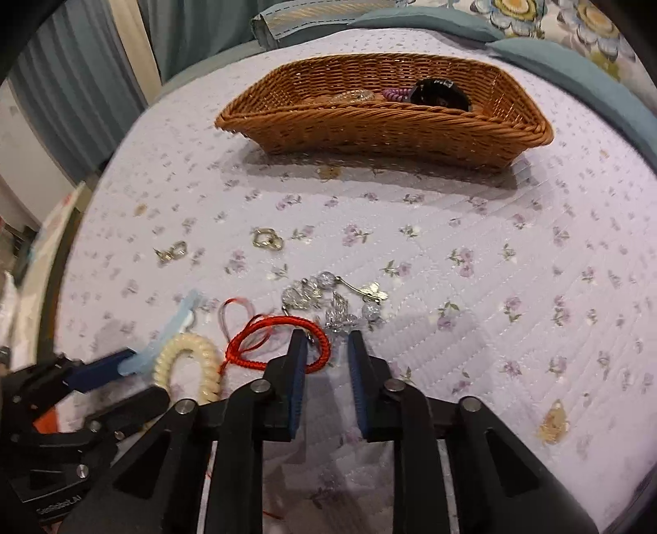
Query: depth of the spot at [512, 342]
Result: The camera is 0.102 m from the spot at [512, 342].
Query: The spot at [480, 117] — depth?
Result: 0.115 m from the camera.
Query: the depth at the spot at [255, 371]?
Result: 0.121 m.
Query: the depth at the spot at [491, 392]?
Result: The depth is 0.092 m.
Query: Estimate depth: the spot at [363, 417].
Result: Estimated at 0.072 m.
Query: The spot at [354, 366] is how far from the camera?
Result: Roughly 0.098 m.
